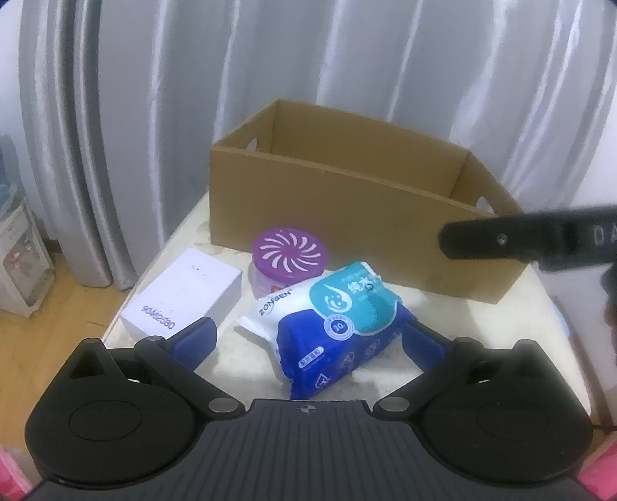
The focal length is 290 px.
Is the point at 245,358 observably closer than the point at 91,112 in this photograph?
Yes

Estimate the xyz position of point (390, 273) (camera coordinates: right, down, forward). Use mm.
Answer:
(103, 12, 332)

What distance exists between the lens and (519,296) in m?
0.347

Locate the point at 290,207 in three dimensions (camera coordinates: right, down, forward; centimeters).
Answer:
(-1.2, -5.7, 29.8)

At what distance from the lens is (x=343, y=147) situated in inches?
20.33

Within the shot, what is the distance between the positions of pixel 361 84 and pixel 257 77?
23.1 cm

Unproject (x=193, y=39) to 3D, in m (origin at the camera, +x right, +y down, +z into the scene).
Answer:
(-0.219, -0.452, 0.426)

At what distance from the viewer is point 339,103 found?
1.826 ft

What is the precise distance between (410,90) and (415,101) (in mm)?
28

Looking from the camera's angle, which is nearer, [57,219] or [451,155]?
[451,155]

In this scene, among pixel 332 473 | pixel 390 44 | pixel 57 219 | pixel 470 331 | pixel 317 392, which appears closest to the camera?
pixel 332 473

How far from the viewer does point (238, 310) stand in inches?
10.26

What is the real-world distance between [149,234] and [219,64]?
0.445 metres

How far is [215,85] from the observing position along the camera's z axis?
549 mm

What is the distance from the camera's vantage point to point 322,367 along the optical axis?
0.622ft

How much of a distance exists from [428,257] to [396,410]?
281 millimetres

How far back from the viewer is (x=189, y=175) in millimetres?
636

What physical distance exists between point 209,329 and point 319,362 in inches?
3.51

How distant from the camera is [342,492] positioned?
38mm

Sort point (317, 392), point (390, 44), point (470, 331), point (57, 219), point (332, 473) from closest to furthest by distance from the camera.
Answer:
point (332, 473) → point (317, 392) → point (470, 331) → point (390, 44) → point (57, 219)

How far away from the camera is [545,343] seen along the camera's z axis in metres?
0.292

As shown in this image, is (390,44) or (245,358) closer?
(245,358)

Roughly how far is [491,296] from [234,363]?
0.322m
